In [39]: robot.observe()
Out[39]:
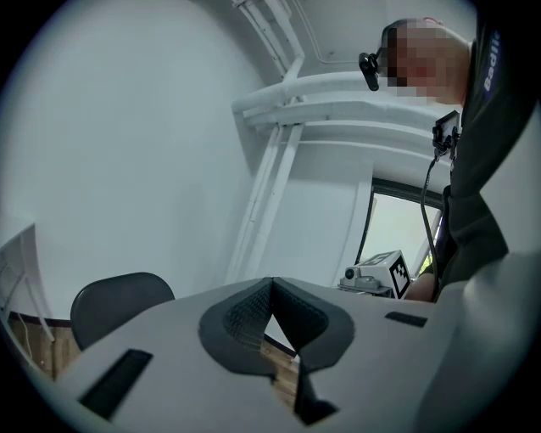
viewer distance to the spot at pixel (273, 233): 1147 mm
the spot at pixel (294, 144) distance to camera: 1021 mm
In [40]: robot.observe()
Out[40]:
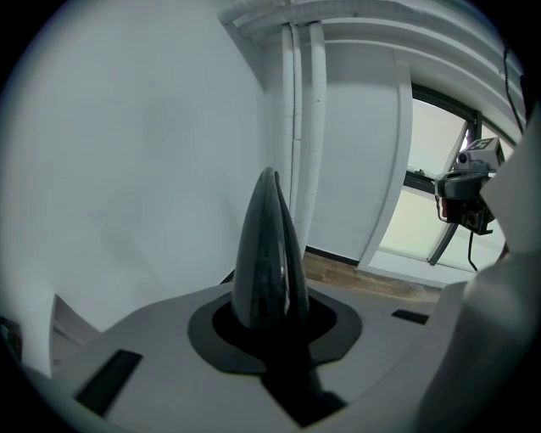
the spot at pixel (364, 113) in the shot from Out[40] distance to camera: 653 mm
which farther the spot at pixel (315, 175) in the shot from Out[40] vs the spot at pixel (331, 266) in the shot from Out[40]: The spot at pixel (331, 266) in the shot from Out[40]
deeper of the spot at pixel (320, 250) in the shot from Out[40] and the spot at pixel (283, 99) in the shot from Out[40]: The spot at pixel (320, 250) in the shot from Out[40]
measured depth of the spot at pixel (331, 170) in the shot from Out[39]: 1033 mm
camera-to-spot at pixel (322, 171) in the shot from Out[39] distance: 1068 mm
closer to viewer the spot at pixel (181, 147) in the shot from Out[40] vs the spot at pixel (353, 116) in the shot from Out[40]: The spot at pixel (181, 147) in the shot from Out[40]
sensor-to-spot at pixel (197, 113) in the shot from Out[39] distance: 782 mm
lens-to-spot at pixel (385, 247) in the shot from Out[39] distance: 1005 mm
